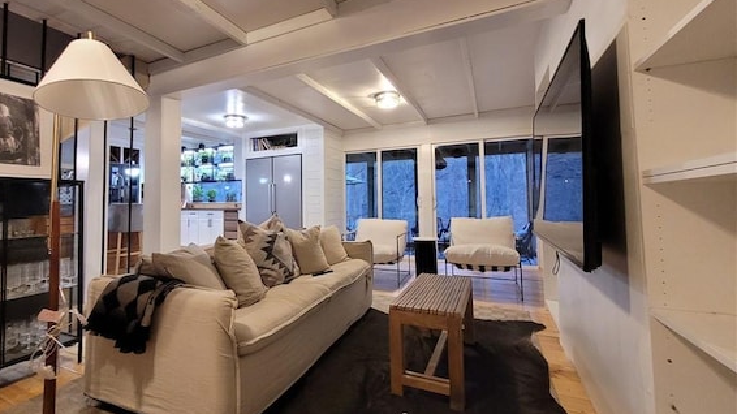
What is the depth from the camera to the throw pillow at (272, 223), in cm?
281.1
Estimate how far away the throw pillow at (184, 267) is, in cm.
177.7
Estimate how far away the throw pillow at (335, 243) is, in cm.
314.5
